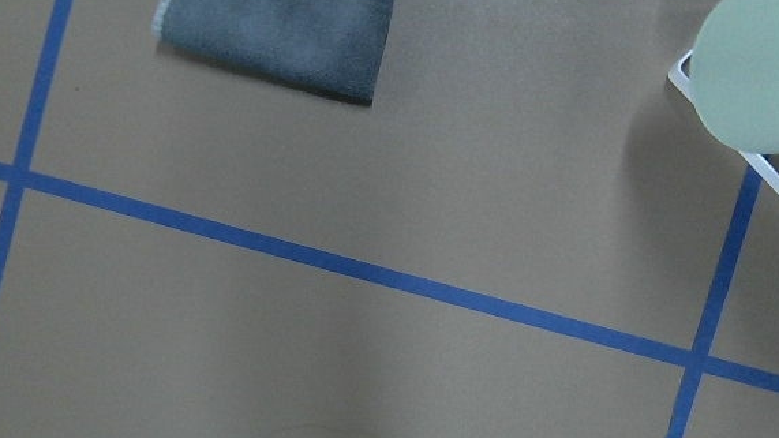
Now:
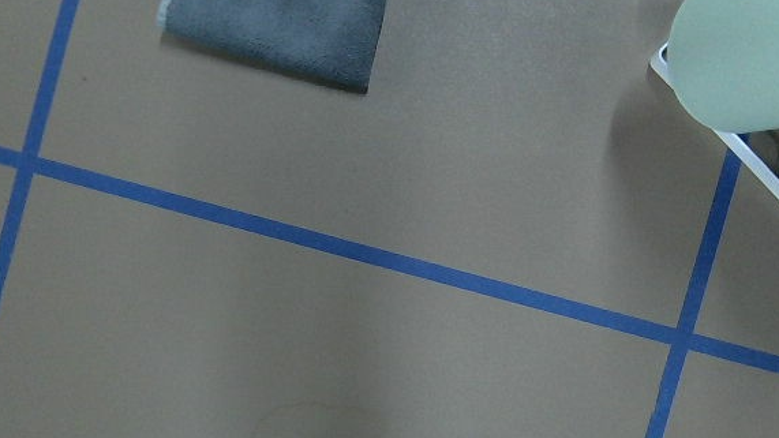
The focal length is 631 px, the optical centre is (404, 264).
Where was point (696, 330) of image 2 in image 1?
[711, 353]
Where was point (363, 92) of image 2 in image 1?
[368, 104]
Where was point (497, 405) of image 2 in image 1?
[505, 429]
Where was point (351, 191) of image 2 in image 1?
[355, 208]
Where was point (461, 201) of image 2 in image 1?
[469, 218]
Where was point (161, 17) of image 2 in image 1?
[157, 25]
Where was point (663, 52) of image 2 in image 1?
[684, 65]
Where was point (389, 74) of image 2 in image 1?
[395, 85]
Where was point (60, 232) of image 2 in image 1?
[53, 249]
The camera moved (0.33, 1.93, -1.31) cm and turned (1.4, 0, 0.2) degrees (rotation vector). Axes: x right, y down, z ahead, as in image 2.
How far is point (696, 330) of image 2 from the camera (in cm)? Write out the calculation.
Same point in image 1: (711, 353)
Lens distortion: small
With the camera's turn undone = (711, 353) rotated by (-1.4, 0, -0.2) degrees = (712, 368)
Disparity in y = 368 − 330 = 38 px
Pixels from centre = 368 − 264 = 104 px
Depth = (focal length × move down − pixels from centre × move ahead) ÷ disparity = (631 × 1.93 − 104 × (-1.31)) ÷ 38 = (1217.83 − (-136.24)) ÷ 38 = 1354.07 ÷ 38 = 35.6 cm
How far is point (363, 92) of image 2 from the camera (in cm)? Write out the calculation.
Same point in image 1: (368, 104)
Lens distortion: small
With the camera's turn undone = (368, 104) rotated by (-1.4, 0, -0.2) degrees = (368, 120)
Disparity in y = 120 − 92 = 28 px
Pixels from centre = 120 − 264 = -144 px
Depth = (focal length × move down − pixels from centre × move ahead) ÷ disparity = (631 × 1.93 − (-144) × (-1.31)) ÷ 28 = (1217.83 − 188.64) ÷ 28 = 1029.19 ÷ 28 = 36.8 cm
